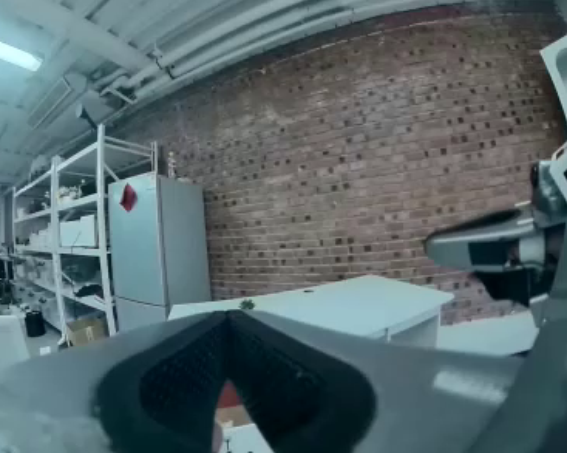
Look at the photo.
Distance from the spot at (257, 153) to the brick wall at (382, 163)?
~2.7 ft
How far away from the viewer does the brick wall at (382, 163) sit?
~4.6 ft
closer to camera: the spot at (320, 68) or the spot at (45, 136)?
The spot at (320, 68)
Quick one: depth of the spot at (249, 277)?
~5.6 ft
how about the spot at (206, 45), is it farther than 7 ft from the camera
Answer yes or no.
No
